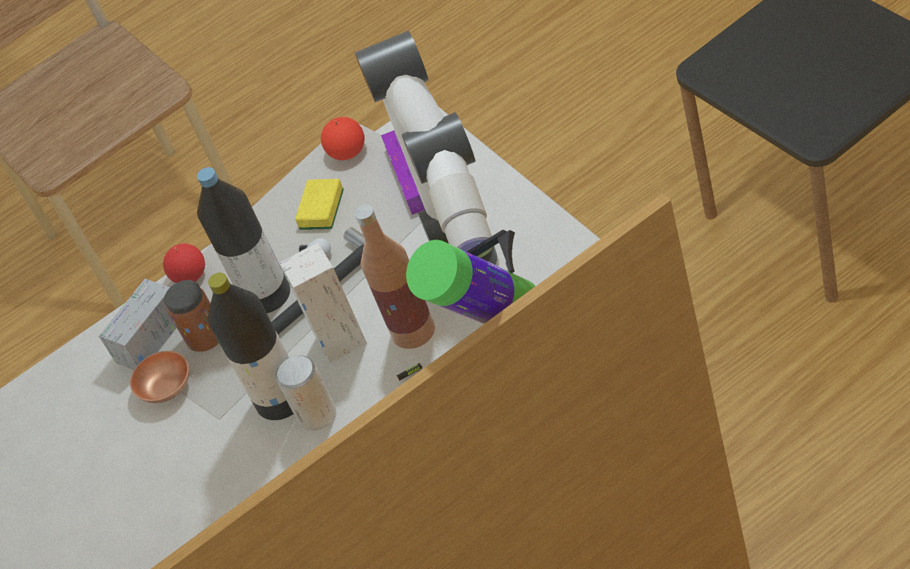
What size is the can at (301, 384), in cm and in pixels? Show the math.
True size ≈ 13.1 cm
Endpoints: (288, 358), (323, 427)
Size in the image = √((323 − 288)² + (427 − 358)²) = 77 px
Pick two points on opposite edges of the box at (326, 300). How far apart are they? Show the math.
True size ≈ 7.2 cm
Endpoints: (303, 312), (344, 292)
Size in the image = √((344 − 303)² + (312 − 292)²) = 46 px
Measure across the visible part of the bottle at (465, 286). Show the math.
True size ≈ 8.5 cm
Endpoints: (454, 312), (478, 258)
Size in the image = √((478 − 454)² + (312 − 258)²) = 59 px
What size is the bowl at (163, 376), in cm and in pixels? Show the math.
True size ≈ 9.7 cm
Endpoints: (131, 376), (188, 376)
Size in the image = 188 − 131 = 57 px
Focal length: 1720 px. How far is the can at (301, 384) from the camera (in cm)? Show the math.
Depth = focal length × true size / size in the image = 1720 × 13.1 / 77 = 292.6 cm
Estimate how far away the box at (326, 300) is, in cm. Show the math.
Depth = focal length × true size / size in the image = 1720 × 7.2 / 46 = 269.2 cm
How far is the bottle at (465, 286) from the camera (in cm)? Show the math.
Depth = focal length × true size / size in the image = 1720 × 8.5 / 59 = 247.8 cm
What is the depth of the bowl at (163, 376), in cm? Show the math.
Depth = focal length × true size / size in the image = 1720 × 9.7 / 57 = 292.7 cm
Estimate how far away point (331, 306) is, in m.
2.809
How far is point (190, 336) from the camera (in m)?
2.938
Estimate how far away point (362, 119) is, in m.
4.507
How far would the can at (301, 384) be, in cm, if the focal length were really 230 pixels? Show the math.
Depth = focal length × true size / size in the image = 230 × 13.1 / 77 = 39.1 cm
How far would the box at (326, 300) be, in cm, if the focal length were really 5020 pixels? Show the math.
Depth = focal length × true size / size in the image = 5020 × 7.2 / 46 = 785.7 cm
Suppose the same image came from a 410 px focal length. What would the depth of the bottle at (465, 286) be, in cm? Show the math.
Depth = focal length × true size / size in the image = 410 × 8.5 / 59 = 59.1 cm
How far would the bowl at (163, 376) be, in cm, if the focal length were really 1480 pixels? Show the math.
Depth = focal length × true size / size in the image = 1480 × 9.7 / 57 = 251.9 cm
